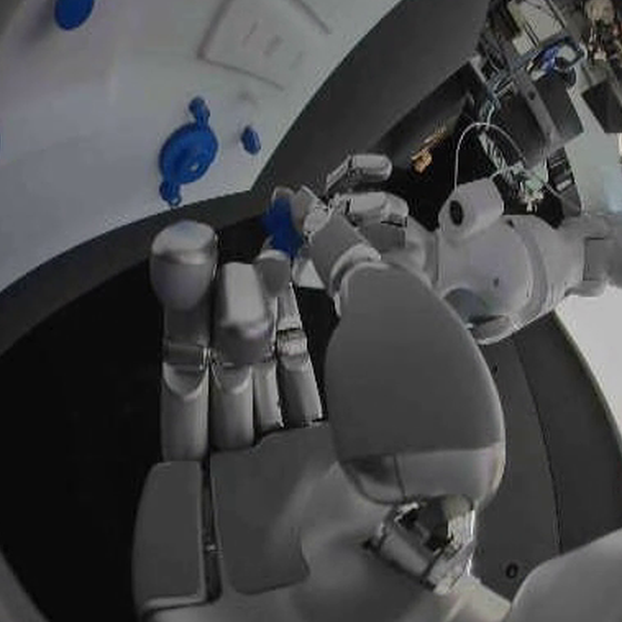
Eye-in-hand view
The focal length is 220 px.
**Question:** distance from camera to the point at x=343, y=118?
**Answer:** The camera is 34.0 centimetres from the point at x=343, y=118.

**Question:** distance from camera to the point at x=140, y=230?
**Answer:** The camera is 22.1 centimetres from the point at x=140, y=230.

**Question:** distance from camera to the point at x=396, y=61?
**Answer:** The camera is 25.1 centimetres from the point at x=396, y=61.

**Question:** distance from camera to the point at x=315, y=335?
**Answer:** The camera is 89.3 centimetres from the point at x=315, y=335.

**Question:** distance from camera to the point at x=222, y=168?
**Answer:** The camera is 24.2 centimetres from the point at x=222, y=168.

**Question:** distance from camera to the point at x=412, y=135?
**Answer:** The camera is 111.4 centimetres from the point at x=412, y=135.

